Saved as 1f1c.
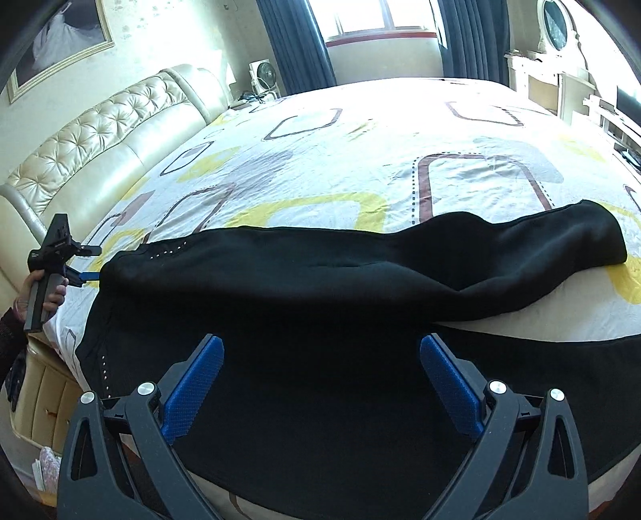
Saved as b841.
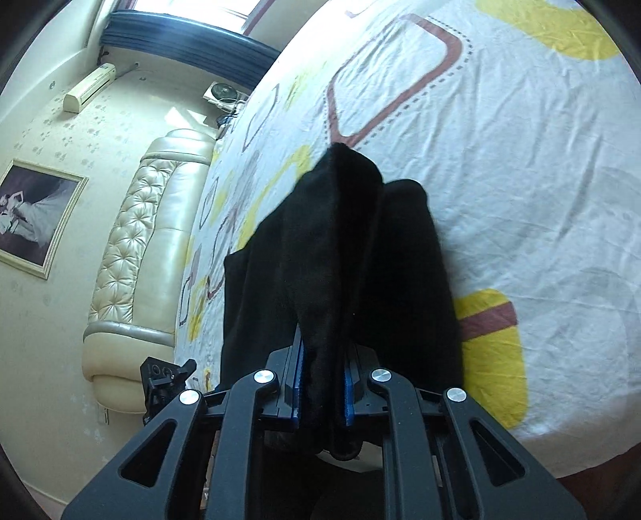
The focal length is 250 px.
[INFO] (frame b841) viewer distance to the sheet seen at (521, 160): 10.3 cm
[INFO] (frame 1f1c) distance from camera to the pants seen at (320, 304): 19.2 cm
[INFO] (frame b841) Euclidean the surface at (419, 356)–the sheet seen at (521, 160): 13.4 cm
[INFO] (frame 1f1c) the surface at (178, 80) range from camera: 102.4 cm
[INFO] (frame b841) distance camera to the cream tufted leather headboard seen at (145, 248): 112.8 cm
